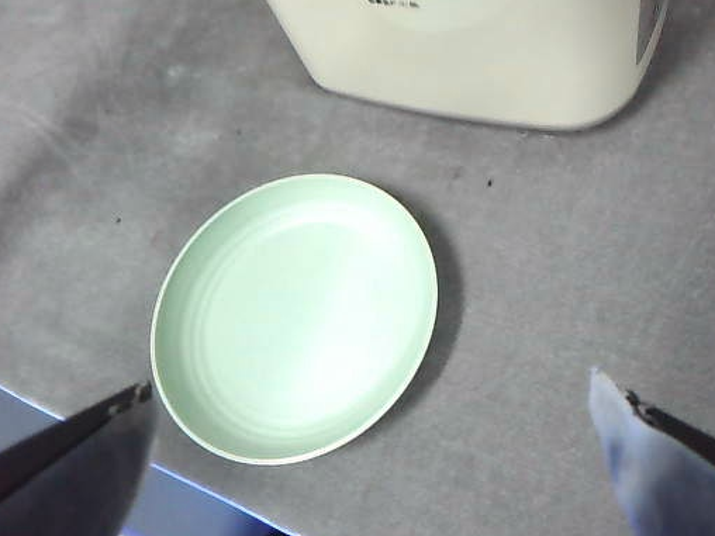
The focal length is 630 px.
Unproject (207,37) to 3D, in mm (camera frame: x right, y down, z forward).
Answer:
(-134, -208, 581)

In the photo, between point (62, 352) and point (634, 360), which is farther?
point (62, 352)

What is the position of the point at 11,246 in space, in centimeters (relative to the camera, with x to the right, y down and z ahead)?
(-29.0, -1.8, 54.9)

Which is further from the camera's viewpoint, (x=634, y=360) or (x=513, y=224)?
(x=513, y=224)

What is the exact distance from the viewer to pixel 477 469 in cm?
35.7

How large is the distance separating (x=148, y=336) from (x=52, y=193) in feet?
0.60

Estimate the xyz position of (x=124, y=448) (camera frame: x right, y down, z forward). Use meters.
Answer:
(-0.041, 0.032, 0.113)

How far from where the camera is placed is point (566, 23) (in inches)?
12.85

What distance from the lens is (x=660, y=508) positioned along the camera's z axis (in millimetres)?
106

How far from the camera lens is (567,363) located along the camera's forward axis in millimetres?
364

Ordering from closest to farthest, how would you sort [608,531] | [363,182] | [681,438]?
[681,438] → [608,531] → [363,182]

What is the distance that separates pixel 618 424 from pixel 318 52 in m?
0.38

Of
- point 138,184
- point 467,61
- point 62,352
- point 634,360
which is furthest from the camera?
point 138,184

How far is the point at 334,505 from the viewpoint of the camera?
37.5 centimetres

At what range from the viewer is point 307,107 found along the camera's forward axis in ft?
1.67

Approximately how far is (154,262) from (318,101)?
0.18m

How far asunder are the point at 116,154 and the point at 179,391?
9.41 inches

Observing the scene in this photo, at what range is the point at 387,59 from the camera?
41.0cm

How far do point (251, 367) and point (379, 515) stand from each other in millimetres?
127

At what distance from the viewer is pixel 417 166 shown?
1.484ft

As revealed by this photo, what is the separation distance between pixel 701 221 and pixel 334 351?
0.24 meters

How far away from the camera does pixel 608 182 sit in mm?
401

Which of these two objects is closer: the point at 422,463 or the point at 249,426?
the point at 422,463
